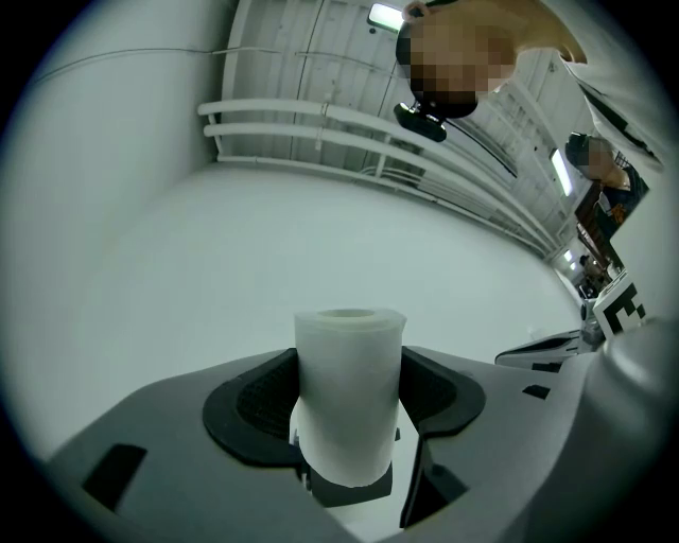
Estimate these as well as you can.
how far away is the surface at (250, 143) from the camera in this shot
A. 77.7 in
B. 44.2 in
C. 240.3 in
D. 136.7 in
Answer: B
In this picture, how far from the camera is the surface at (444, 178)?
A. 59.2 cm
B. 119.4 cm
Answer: B
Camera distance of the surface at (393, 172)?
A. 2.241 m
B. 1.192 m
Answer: B
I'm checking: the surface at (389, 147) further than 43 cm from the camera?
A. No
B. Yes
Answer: B
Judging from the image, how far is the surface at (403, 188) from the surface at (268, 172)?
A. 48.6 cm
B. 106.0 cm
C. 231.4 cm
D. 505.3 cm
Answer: B
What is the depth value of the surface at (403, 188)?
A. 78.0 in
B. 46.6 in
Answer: B
